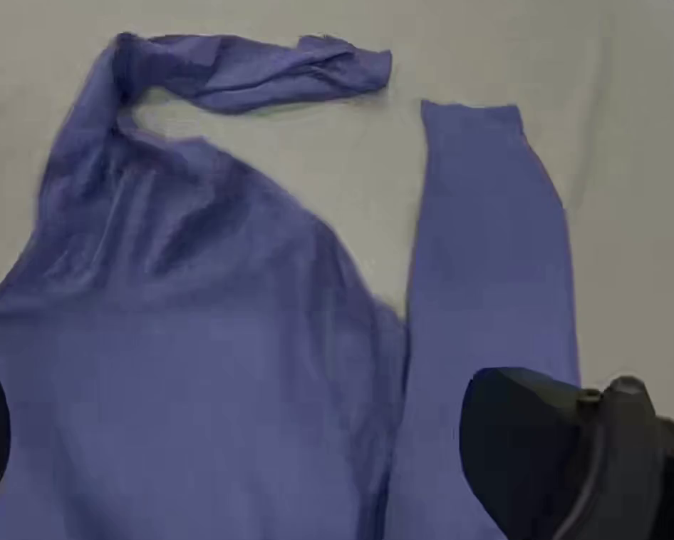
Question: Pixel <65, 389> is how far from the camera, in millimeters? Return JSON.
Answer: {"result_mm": 193}

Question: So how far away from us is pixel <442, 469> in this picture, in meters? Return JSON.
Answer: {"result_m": 0.208}

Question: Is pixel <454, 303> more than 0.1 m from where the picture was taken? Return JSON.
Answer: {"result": true}

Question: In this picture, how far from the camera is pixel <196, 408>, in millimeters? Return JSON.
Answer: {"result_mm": 203}

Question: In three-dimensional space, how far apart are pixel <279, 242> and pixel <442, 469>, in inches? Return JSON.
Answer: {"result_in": 6.4}

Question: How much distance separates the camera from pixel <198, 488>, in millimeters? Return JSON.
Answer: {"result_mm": 189}

